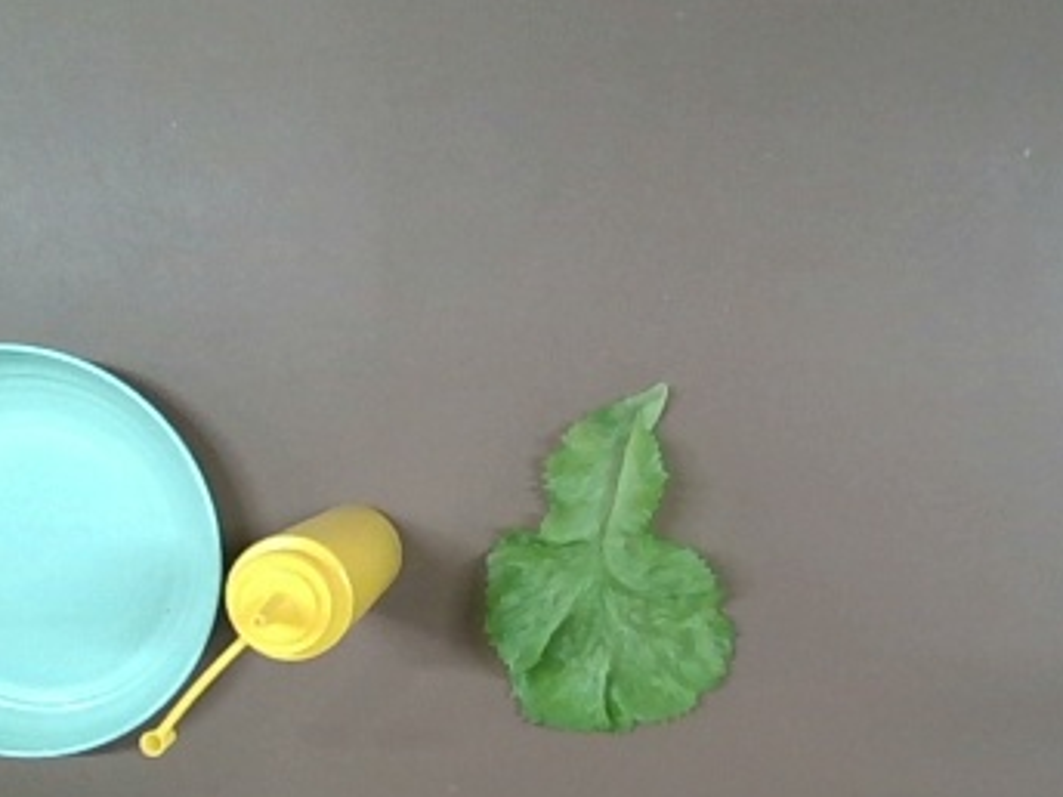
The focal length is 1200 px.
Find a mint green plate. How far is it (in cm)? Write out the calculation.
Location: (13, 520)
Edges: (15, 347), (15, 755)
Size in pixels = 755 - 347 = 408 px
Actual size: about 19.7 cm
Distance = focal length * actual size / size in pixels = 1200 * 19.7 / 408 = 57.9 cm
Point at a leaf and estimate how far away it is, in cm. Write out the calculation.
Location: (610, 634)
Edges: (558, 446), (636, 720)
Size in pixels = sqrt((636 - 558)^2 + (720 - 446)^2) = 285 px
Actual size: about 13.8 cm
Distance = focal length * actual size / size in pixels = 1200 * 13.8 / 285 = 58.1 cm
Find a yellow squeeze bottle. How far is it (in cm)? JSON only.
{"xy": [301, 582], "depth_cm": 43.4}
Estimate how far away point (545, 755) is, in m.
0.60
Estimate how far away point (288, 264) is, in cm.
56.6
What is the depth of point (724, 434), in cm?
57.4
